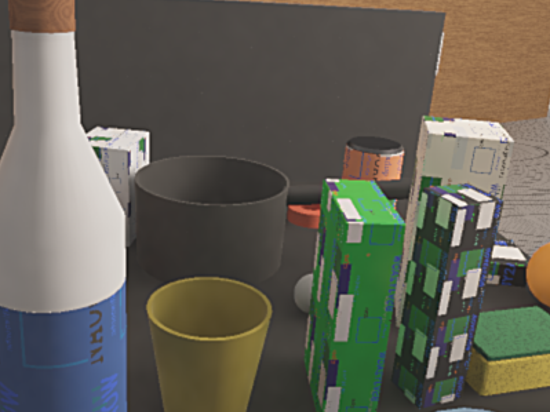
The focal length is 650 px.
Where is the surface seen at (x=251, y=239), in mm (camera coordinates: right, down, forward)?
(-24, 34, 660)

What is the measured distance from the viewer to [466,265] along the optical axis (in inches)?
18.75

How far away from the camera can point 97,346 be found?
342 mm

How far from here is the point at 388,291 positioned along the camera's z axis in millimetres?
444

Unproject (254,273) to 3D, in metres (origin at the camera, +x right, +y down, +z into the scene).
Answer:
(-0.022, 0.071, 0.680)

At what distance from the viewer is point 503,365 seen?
0.528 meters

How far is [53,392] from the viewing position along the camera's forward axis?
337mm

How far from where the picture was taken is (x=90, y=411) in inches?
13.87

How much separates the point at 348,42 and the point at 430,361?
2.169ft

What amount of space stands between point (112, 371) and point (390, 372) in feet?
0.913

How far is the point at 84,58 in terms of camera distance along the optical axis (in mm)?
965

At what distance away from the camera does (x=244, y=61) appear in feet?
3.330

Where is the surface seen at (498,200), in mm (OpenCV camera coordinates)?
(159, -4, 467)

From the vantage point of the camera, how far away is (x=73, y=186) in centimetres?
31.5
